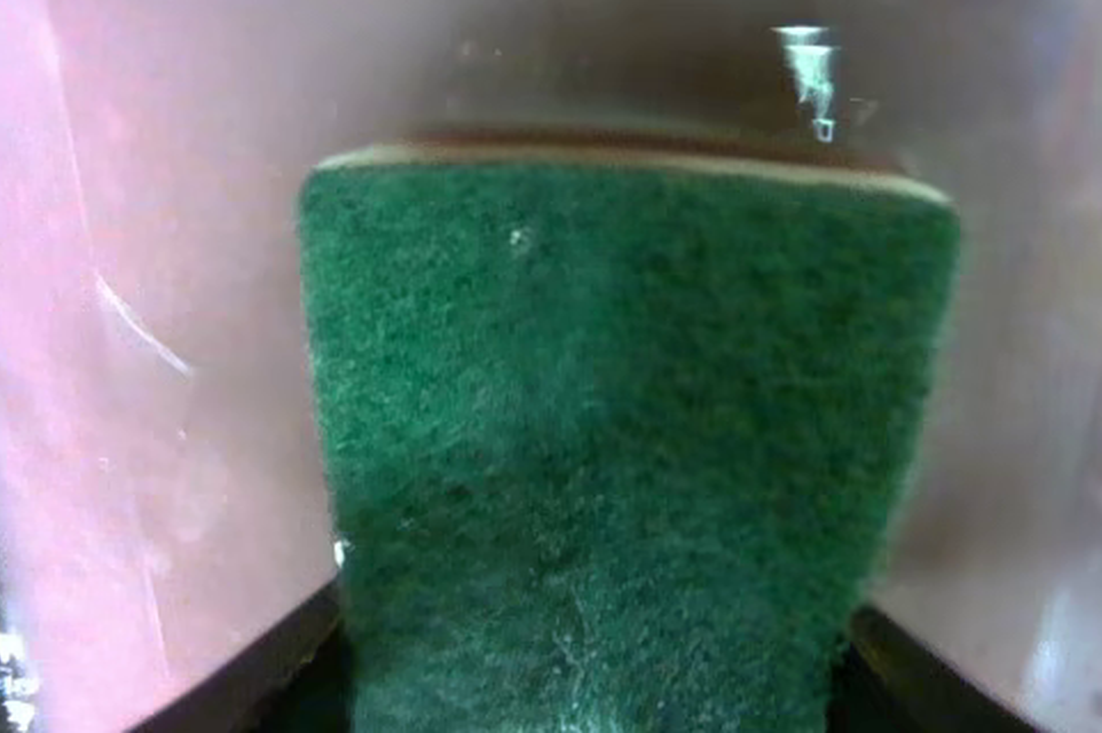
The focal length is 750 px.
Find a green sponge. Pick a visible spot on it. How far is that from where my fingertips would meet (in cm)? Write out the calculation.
Where the fingertips would meet: pixel (585, 590), depth ≈ 9.5 cm
Green sponge: pixel (622, 328), depth ≈ 6.4 cm
Forward = object depth − fingertip depth = 6.4 − 9.5 = -3.1 cm
Right of the fingertips ≈ 0.3 cm
Down from the fingertips ≈ -3.4 cm
Distance = √(forward² + right² + down²) = √((-3.1)² + 0.3² + (-3.4)²) = 4.6 cm
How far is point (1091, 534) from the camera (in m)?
0.10
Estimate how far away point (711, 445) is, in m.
0.07
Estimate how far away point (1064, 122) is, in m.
0.08
